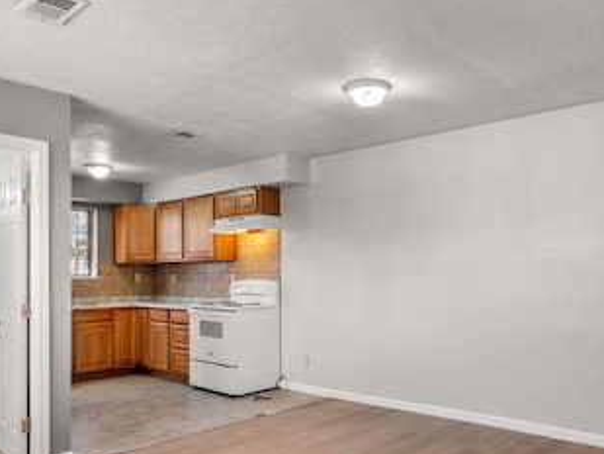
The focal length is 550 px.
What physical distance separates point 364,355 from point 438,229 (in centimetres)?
147

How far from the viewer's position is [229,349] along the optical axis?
19.0ft

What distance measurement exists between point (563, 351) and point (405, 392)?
1.53 m

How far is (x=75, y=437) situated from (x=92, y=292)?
3649 millimetres

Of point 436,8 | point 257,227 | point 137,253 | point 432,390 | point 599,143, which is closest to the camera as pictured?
point 436,8

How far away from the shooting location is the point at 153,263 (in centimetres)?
807

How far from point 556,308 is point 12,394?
13.2 feet

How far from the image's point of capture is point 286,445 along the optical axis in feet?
13.3

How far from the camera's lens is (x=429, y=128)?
4886 millimetres

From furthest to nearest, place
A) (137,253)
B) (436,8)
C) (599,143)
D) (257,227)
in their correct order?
(137,253)
(257,227)
(599,143)
(436,8)

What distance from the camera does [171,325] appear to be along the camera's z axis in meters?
6.80

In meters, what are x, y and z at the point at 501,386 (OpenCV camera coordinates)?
(1.67, 1.34, 4.47)

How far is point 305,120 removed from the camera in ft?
15.3

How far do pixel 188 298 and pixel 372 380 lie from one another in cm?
331

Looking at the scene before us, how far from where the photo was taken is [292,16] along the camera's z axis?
285cm

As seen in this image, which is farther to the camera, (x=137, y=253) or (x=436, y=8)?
(x=137, y=253)

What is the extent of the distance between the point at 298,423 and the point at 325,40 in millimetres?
3130

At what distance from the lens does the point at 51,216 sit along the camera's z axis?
3.76 metres

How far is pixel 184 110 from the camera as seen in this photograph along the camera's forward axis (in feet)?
14.5

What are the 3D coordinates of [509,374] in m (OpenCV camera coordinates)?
(1.72, 1.23, 4.43)

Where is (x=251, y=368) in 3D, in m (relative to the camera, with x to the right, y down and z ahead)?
(-0.54, 1.54, 5.87)

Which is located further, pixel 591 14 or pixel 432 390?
pixel 432 390

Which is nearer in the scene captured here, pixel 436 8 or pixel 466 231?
pixel 436 8
